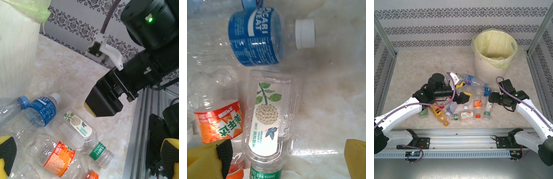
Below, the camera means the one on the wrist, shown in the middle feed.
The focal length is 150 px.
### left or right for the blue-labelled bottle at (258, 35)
left

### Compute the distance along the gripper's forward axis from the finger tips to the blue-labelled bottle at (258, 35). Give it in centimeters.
8.5

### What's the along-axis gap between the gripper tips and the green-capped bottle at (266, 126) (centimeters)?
5.1

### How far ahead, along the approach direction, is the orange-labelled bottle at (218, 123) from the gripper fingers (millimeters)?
67

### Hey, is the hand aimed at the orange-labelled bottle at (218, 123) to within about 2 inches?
Nope

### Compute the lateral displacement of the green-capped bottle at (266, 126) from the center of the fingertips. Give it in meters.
0.022 left

